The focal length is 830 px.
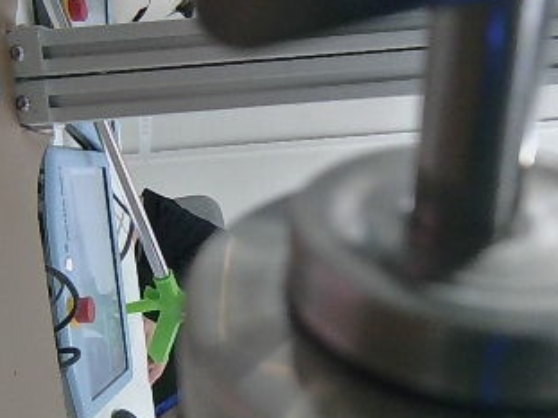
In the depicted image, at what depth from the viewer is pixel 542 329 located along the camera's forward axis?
4.52 inches

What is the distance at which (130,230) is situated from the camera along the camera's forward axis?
124.1cm

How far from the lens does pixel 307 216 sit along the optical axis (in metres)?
0.143

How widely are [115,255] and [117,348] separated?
120 mm

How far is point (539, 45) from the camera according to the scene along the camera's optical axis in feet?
0.401

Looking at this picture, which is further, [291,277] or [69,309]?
[69,309]

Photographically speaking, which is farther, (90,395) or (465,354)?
(90,395)

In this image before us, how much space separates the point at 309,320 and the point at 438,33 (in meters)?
0.048

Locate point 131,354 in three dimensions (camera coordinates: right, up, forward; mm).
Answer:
(-211, -209, 1189)

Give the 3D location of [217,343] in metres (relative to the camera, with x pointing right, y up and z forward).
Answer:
(-0.010, -0.022, 0.133)

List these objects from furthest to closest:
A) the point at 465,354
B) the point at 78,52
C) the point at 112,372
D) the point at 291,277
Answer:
the point at 112,372
the point at 78,52
the point at 291,277
the point at 465,354

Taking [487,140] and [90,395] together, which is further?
[90,395]

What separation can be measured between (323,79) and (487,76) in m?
0.438

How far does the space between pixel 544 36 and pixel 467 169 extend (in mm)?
22

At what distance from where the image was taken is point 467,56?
0.121m

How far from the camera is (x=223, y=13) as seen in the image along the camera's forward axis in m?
0.128

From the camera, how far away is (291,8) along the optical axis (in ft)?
0.405

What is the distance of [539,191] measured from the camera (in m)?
0.149

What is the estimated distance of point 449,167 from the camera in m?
0.130

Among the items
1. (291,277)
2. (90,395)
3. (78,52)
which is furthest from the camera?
(90,395)

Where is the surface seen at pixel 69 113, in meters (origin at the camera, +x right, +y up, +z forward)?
(-0.140, 0.063, 0.568)

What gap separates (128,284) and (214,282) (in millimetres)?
1052
